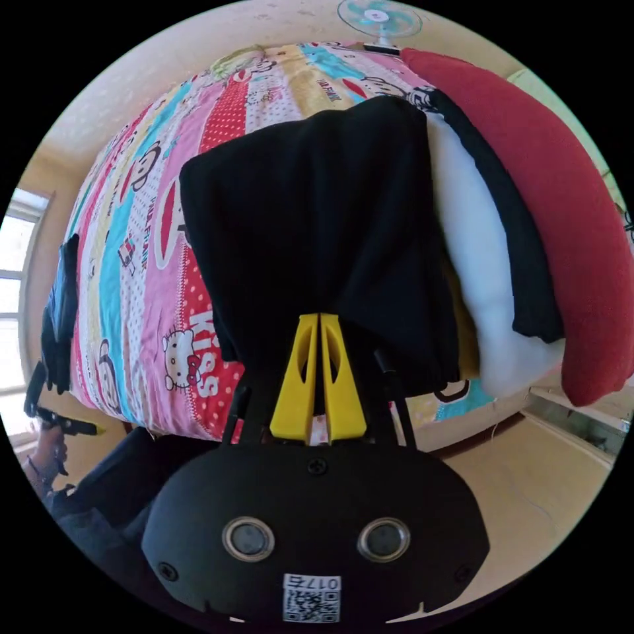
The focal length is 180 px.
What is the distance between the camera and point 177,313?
0.240 meters

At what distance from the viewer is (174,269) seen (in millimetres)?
244

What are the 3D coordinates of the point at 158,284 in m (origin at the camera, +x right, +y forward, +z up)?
(-0.277, 0.250, 0.069)

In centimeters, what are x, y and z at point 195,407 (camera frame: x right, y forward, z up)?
(-18.3, 22.9, -12.7)

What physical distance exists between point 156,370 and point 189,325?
0.120 m

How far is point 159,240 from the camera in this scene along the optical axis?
0.824ft

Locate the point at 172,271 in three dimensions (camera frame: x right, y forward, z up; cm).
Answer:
(-23.9, 24.5, 8.6)

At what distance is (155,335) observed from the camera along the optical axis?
0.247 meters

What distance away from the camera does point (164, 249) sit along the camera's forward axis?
0.250m

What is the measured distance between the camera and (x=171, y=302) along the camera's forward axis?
243 millimetres

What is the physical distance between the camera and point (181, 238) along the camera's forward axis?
244 mm

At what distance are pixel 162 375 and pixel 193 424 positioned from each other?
0.098 m

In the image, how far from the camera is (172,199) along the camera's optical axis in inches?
9.71

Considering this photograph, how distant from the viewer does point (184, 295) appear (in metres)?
0.239
